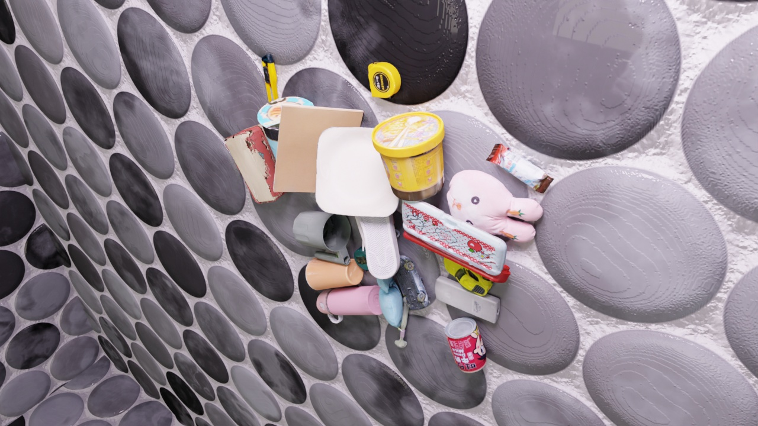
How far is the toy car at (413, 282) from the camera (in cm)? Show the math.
Edge pixels: (400, 256), (426, 306)
Actual size across the line of sight ≈ 11.9 cm
Size in pixels = √((426 - 400)² + (306 - 256)²) = 56 px
Focal length ≈ 540 px
Depth = focal length · actual size / size in pixels = 540 · 11.9 / 56 = 114.8 cm
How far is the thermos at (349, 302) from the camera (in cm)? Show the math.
Edge pixels: (317, 308), (378, 299)
Actual size across the line of sight ≈ 14.6 cm
Size in pixels = √((378 - 317)² + (308 - 299)²) = 62 px
Depth = focal length · actual size / size in pixels = 540 · 14.6 / 62 = 127.2 cm
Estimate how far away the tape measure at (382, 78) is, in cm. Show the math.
Edge pixels: (384, 61), (384, 98)
Actual size across the line of sight ≈ 6.2 cm
Size in pixels = 98 - 61 = 37 px
Depth = focal length · actual size / size in pixels = 540 · 6.2 / 37 = 90.5 cm
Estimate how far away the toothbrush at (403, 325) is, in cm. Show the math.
Edge pixels: (404, 301), (401, 348)
Actual size across the line of sight ≈ 10.4 cm
Size in pixels = √((404 - 401)² + (348 - 301)²) = 47 px
Depth = focal length · actual size / size in pixels = 540 · 10.4 / 47 = 119.5 cm
